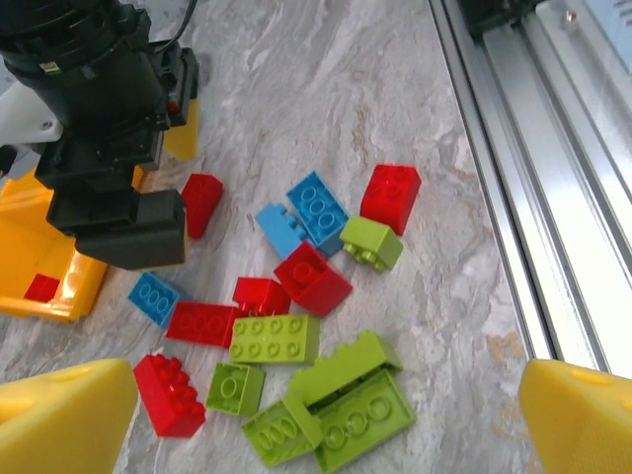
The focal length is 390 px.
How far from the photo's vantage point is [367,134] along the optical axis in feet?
1.104

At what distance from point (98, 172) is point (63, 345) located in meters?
0.310

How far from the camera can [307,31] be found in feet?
1.487

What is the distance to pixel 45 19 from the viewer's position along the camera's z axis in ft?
0.517

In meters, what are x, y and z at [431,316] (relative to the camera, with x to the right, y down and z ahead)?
(0.069, 0.050, 0.244)

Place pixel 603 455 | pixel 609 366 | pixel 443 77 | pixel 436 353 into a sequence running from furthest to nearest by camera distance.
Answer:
1. pixel 443 77
2. pixel 436 353
3. pixel 609 366
4. pixel 603 455

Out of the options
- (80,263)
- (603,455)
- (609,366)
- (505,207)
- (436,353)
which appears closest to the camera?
(603,455)

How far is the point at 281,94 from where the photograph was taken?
42.2 centimetres

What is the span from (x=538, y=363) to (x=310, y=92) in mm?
366

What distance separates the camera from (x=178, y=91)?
9.31 inches

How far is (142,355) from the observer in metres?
0.349

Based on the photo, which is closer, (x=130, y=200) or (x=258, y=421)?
(x=130, y=200)

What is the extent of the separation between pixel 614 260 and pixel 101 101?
0.928 ft

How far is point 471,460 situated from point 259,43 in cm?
49.4

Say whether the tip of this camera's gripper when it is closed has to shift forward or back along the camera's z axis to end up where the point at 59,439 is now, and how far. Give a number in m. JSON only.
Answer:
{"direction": "back", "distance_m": 0.024}

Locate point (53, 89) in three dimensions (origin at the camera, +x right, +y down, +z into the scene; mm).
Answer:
(-125, -69, 179)

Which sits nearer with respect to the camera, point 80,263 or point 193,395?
point 193,395

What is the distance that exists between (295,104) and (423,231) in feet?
0.695

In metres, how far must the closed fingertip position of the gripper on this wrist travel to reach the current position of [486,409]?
0.157

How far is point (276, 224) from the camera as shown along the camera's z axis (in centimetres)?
29.9

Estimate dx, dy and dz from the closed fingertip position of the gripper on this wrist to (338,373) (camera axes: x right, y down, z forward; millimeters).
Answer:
(9, 44, 130)

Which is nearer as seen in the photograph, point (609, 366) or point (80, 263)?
point (609, 366)

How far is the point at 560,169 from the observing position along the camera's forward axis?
0.809 feet

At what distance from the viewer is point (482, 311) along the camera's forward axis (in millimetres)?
231

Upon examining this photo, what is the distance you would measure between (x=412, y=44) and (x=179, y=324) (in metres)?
0.324

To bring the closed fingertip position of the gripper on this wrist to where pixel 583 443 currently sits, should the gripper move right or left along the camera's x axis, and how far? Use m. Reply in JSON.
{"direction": "right", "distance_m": 0.048}

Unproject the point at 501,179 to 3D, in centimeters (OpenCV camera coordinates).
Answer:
(12.4, -4.0, 26.6)
